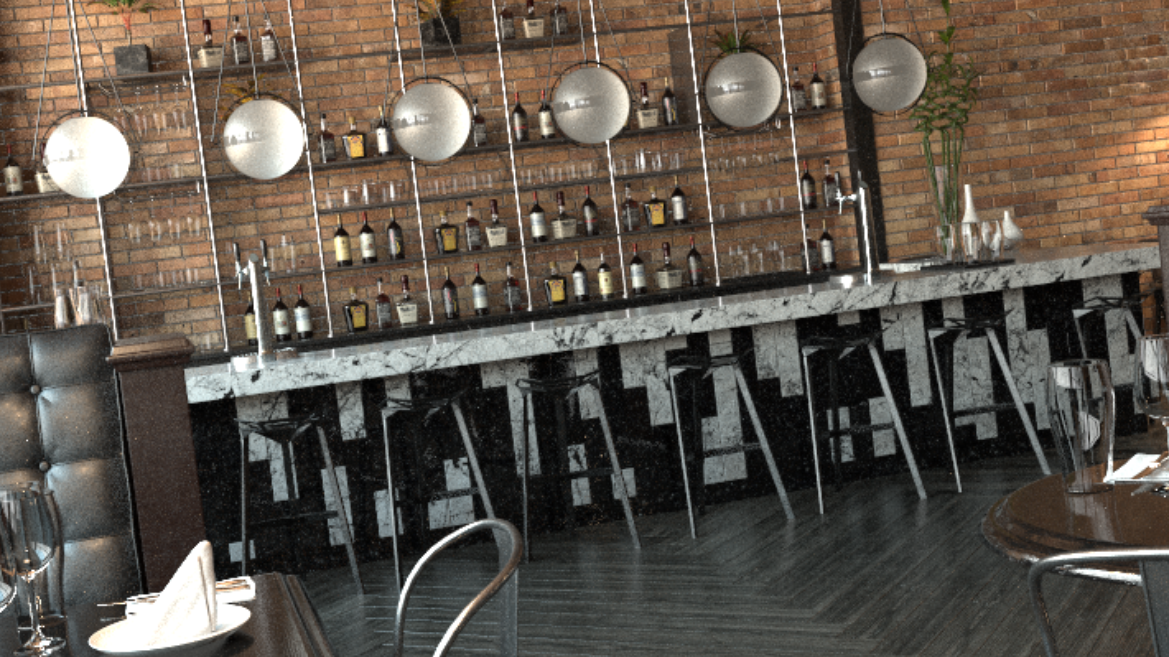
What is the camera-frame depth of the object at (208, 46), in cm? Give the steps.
Edge pixels: (207, 18), (207, 71)
True size across the view ≈ 28.8 cm
Apparent size = 71 − 18 = 53 px
Focal length ≈ 1460 px
Depth = focal length × true size / apparent size = 1460 × 28.8 / 53 = 793.4 cm
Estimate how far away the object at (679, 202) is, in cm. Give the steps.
Edge pixels: (677, 184), (681, 226)
True size across the view ≈ 24.6 cm
Apparent size = √((681 − 677)² + (226 − 184)²) = 42 px
Depth = focal length × true size / apparent size = 1460 × 24.6 / 42 = 855.1 cm
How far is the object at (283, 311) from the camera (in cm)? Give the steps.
Edge pixels: (279, 288), (286, 341)
True size across the view ≈ 29.6 cm
Apparent size = √((286 − 279)² + (341 − 288)²) = 53 px
Depth = focal length × true size / apparent size = 1460 × 29.6 / 53 = 815.4 cm
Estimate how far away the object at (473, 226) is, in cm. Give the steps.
Edge pixels: (470, 200), (475, 251)
True size across the view ≈ 29.0 cm
Apparent size = √((475 − 470)² + (251 − 200)²) = 51 px
Depth = focal length × true size / apparent size = 1460 × 29.0 / 51 = 830.2 cm
